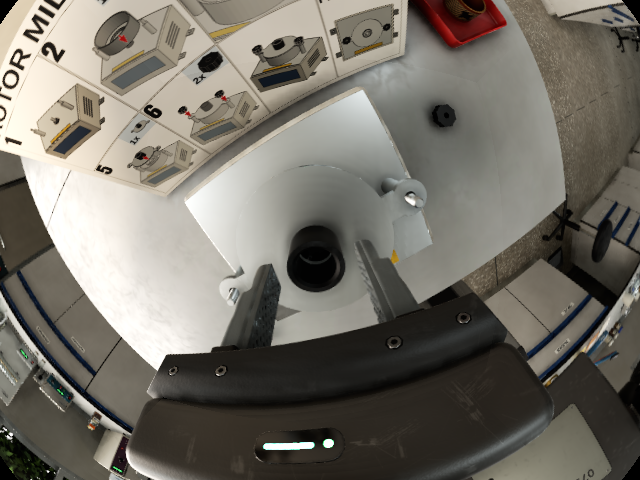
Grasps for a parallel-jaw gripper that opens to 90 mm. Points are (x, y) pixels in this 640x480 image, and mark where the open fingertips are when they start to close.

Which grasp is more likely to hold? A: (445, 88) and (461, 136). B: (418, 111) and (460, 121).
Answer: B

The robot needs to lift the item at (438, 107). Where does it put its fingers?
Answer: [[435, 98], [444, 133]]

